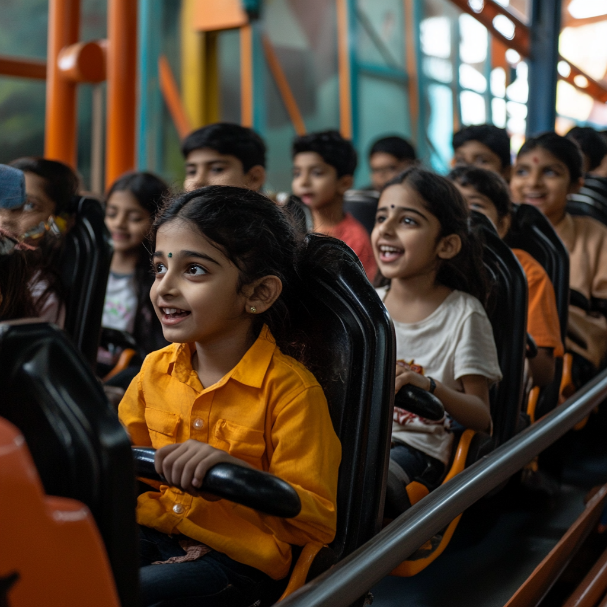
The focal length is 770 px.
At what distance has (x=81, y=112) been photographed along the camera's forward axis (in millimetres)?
5590

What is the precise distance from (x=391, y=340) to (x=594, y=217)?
1.79 metres

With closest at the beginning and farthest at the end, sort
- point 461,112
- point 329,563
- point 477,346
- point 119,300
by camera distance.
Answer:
point 329,563, point 477,346, point 119,300, point 461,112

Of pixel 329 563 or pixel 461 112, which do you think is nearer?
pixel 329 563

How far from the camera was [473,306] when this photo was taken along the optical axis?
139 cm

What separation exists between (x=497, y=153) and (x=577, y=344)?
78 centimetres

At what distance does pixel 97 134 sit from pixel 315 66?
2.03m

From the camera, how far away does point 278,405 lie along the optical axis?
905mm

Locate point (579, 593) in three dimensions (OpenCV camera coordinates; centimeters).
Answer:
(50, 52, 139)

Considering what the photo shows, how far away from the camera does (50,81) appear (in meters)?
3.04

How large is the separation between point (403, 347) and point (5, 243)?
708mm

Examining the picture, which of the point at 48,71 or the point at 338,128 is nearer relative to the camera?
the point at 48,71

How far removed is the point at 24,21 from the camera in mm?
5418

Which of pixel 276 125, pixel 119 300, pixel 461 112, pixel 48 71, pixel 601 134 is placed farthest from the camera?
pixel 461 112

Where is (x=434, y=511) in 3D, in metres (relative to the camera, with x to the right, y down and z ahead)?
(0.16, 0.25, 0.92)

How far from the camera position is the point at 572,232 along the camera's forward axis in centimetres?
229

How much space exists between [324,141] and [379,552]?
197cm

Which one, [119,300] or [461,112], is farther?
[461,112]

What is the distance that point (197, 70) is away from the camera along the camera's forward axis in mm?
5820

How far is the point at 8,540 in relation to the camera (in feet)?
1.49

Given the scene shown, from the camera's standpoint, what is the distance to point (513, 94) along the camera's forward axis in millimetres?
9273

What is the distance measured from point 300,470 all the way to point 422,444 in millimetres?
532

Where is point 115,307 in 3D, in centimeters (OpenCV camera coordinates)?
(-52, 1, 212)
